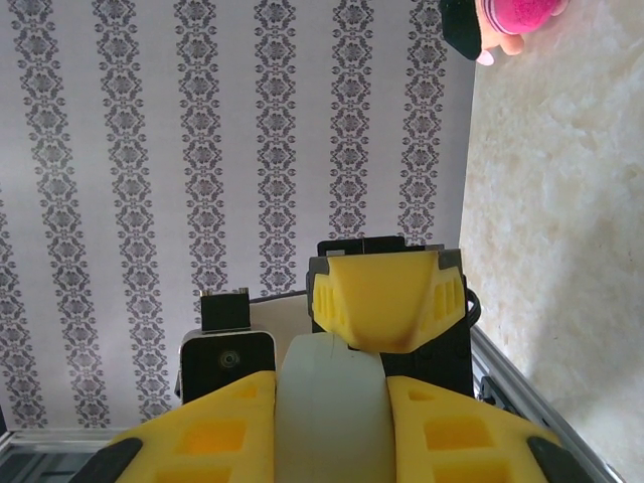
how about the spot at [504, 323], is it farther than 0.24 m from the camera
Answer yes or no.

Yes.

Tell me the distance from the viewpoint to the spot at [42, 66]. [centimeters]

Approximately 69.3 cm.

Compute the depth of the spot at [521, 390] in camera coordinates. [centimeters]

Approximately 50.6 cm.

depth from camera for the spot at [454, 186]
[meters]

Approximately 0.751 m.

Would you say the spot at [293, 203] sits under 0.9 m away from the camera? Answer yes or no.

Yes.

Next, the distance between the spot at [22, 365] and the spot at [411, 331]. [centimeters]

Approximately 104.8 cm.

